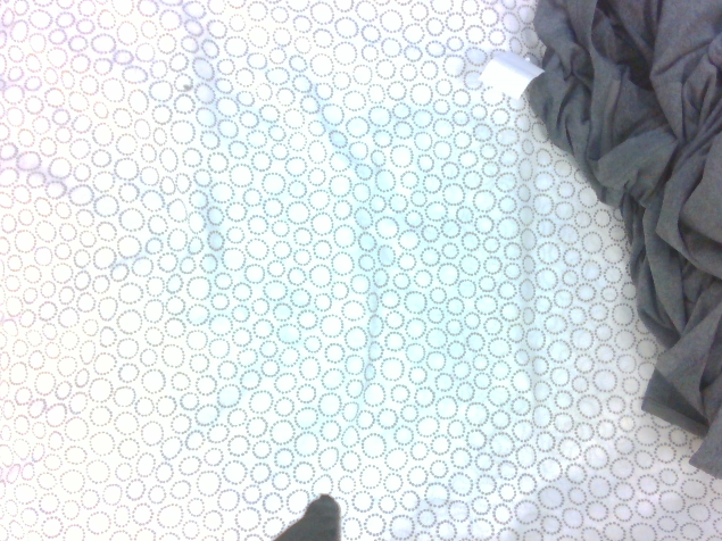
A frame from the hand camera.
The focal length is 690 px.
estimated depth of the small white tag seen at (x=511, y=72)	49 centimetres
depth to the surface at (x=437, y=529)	51 centimetres
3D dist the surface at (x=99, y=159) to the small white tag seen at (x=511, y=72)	31 centimetres
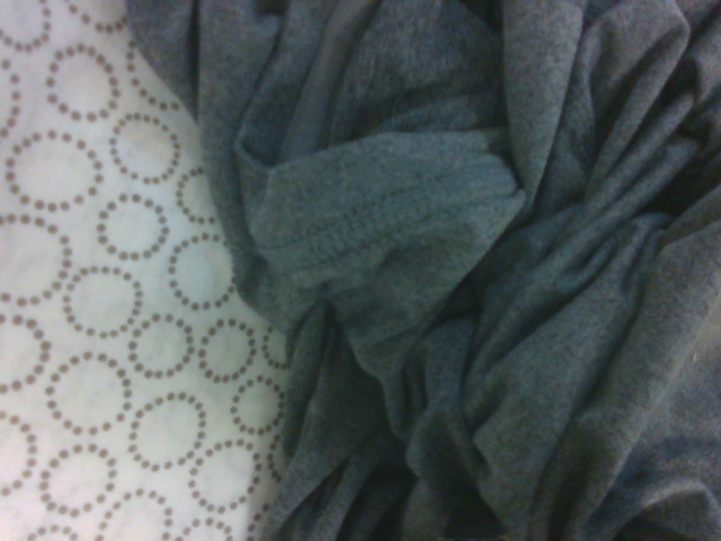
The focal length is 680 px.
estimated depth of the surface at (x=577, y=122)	15 centimetres
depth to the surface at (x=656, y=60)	15 centimetres
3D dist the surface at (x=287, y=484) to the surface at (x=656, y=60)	12 centimetres
